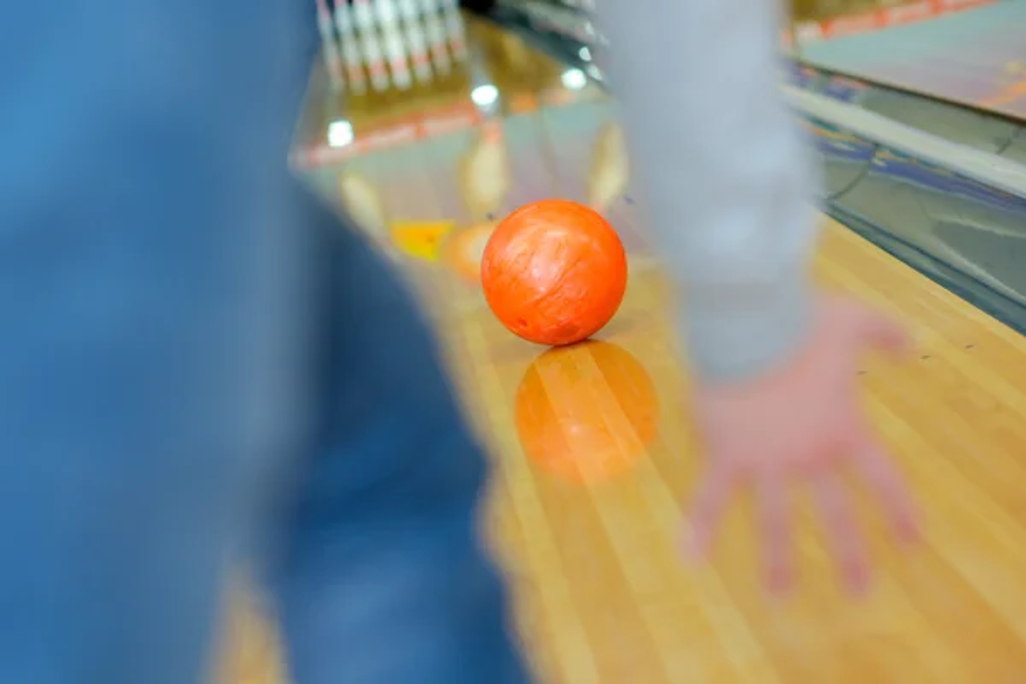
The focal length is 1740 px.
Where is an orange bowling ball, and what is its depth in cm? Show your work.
Pixel: (554, 272)
Edges: (481, 272), (626, 272)
Apparent span = 626 - 481 = 145 px
Actual span ≈ 21.6 cm
Distance = focal length × actual span / apparent span = 1740 × 21.6 / 145 = 259.2 cm
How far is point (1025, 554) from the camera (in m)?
2.057
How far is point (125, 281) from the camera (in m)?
1.315
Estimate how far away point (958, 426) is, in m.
2.299
